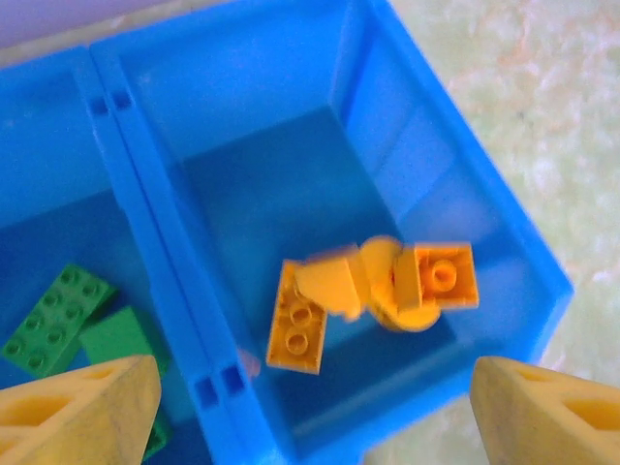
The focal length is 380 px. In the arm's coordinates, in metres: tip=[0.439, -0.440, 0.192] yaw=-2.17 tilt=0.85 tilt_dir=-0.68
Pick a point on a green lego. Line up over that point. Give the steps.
Green lego: at (160, 435)
Where the gripper would land: (293, 358)
Gap right in the image ≈ -0.077 m
Gap up in the image ≈ -0.044 m
Image right, in the arm's axes = (cos(yaw), sin(yaw)) = (cos(-2.17), sin(-2.17)) = (-0.564, -0.826)
Image up, in the arm's axes = (-sin(yaw), cos(yaw)) = (0.826, -0.564)
Move = gap right * image right + gap up * image up = -0.077 * (-0.564, -0.826) + (-0.044) * (0.826, -0.564) = (0.007, 0.088) m
Goal = tip + move = (0.439, -0.440) + (0.007, 0.088) = (0.446, -0.352) m
Distance to move = sqrt(0.007^2 + 0.088^2) = 0.088 m
Lined up before moving (within 0.02 m)? 0.088 >= 0.02, so no
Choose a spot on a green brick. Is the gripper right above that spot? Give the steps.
Green brick: at (44, 344)
Where the gripper would land: (293, 358)
Gap right in the image ≈ -0.149 m
Gap up in the image ≈ 0.006 m
Image right, in the arm's axes = (cos(yaw), sin(yaw)) = (cos(-2.17), sin(-2.17)) = (-0.564, -0.826)
Image up, in the arm's axes = (-sin(yaw), cos(yaw)) = (0.826, -0.564)
Move = gap right * image right + gap up * image up = -0.149 * (-0.564, -0.826) + 0.006 * (0.826, -0.564) = (0.089, 0.120) m
Goal = tip + move = (0.439, -0.440) + (0.089, 0.120) = (0.528, -0.320) m
Distance to move = sqrt(0.089^2 + 0.120^2) = 0.149 m
Lined up (within 0.02 m)? 0.149 >= 0.02, so no
